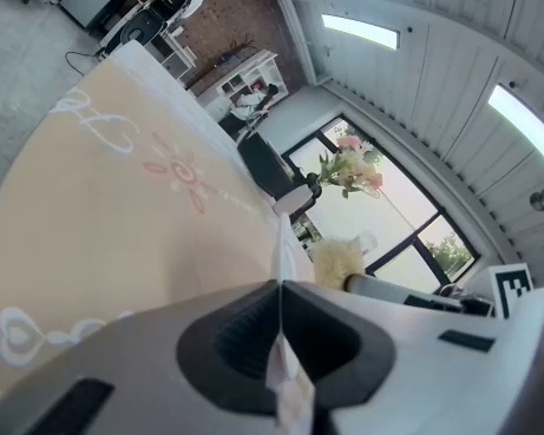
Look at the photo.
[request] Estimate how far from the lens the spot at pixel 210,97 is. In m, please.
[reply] ~2.413 m
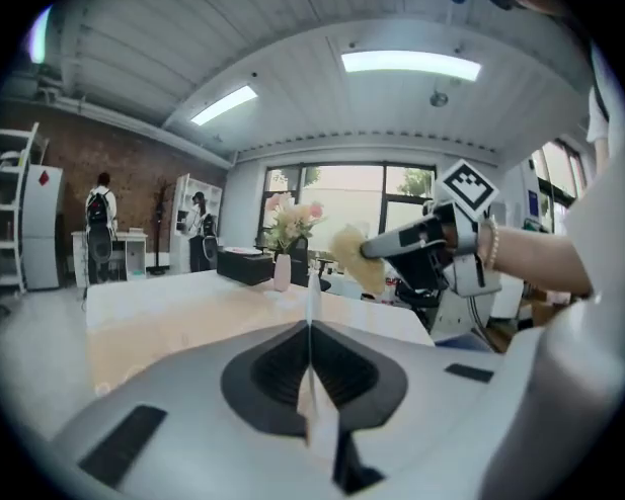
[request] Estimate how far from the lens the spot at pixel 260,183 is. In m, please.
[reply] ~3.055 m
